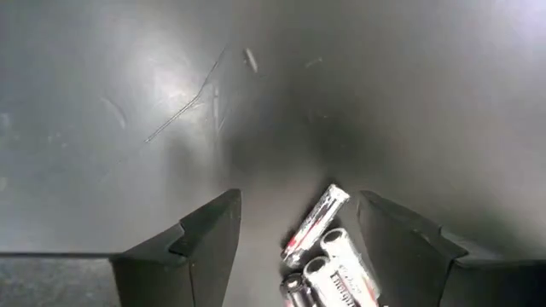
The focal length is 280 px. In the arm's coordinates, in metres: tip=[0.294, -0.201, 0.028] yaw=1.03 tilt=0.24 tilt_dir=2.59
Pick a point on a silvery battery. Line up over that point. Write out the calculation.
Silvery battery: pixel (334, 197)
Spot straight below the gripper: (296, 191)
Error right in the image: about 0.016 m
Error up in the image: about -0.002 m
Image right, in the arm's axes = (cos(yaw), sin(yaw)) = (cos(1.03), sin(1.03)) = (0.515, 0.857)
Image up, in the arm's axes = (-sin(yaw), cos(yaw)) = (-0.857, 0.515)
Move = error right * image right + error up * image up = 0.016 * (0.515, 0.857) + (-0.002) * (-0.857, 0.515) = (0.010, 0.013) m
New position = tip + move = (0.294, -0.201) + (0.010, 0.013) = (0.304, -0.188) m
Length of the move = sqrt(0.010^2 + 0.013^2) = 0.016 m
Lined up already (within 0.02 m)? 0.016 < 0.02, so yes
